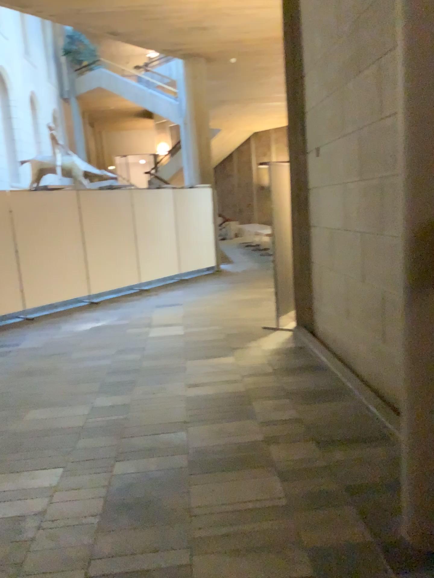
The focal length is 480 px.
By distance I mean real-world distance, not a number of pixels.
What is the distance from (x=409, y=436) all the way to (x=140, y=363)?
314cm

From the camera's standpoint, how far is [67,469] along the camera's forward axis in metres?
2.88

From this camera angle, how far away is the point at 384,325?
11.2 feet

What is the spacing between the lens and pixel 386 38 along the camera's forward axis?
3.01 meters

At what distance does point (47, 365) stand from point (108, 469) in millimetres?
2279

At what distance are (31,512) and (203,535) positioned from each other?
94 cm

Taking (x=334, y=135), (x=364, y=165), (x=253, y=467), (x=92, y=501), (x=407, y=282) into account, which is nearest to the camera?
(x=407, y=282)

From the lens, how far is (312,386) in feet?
12.8

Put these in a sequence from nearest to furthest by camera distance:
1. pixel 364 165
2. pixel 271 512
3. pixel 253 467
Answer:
pixel 271 512 → pixel 253 467 → pixel 364 165

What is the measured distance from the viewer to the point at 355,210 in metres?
3.81

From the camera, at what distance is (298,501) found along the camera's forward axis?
7.92ft

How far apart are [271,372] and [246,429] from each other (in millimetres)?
1074

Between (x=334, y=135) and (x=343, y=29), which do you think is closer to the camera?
(x=343, y=29)

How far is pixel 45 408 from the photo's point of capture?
3.79 metres

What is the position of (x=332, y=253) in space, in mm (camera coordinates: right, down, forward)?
(1095, -281, 4492)

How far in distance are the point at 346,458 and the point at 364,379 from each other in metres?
1.19

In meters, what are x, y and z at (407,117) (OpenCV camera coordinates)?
(0.71, -0.61, 1.76)

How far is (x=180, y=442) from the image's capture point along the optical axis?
3.11 m

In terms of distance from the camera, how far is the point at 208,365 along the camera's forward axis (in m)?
4.52

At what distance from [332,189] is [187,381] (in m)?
2.15

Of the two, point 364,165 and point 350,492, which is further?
point 364,165

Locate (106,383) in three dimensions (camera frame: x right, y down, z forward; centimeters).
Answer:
(-97, 90, 423)
